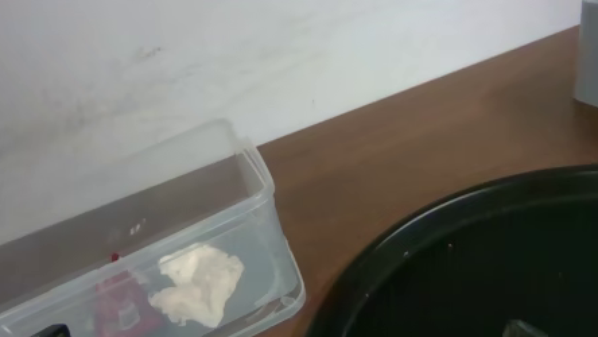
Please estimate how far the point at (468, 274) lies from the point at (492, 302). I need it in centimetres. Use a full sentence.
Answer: From the point at (468, 274) to the point at (492, 302) it is 3.0 cm.
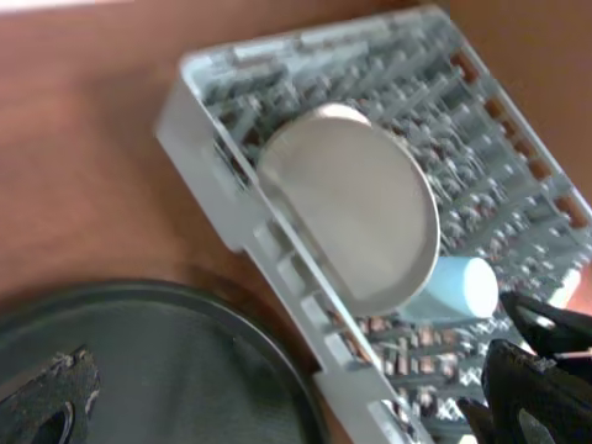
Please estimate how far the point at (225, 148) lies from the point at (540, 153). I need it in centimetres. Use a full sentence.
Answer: From the point at (225, 148) to the point at (540, 153) it is 51.6 cm.
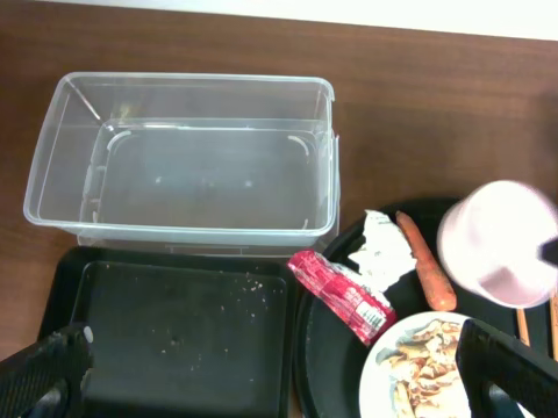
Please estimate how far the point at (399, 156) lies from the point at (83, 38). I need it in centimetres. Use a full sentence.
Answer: From the point at (399, 156) to the point at (83, 38) it is 51.8 cm.
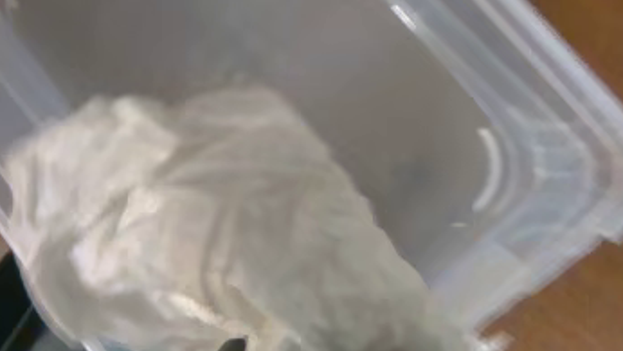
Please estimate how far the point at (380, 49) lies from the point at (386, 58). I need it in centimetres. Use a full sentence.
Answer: From the point at (380, 49) to the point at (386, 58) it is 0.5 cm.
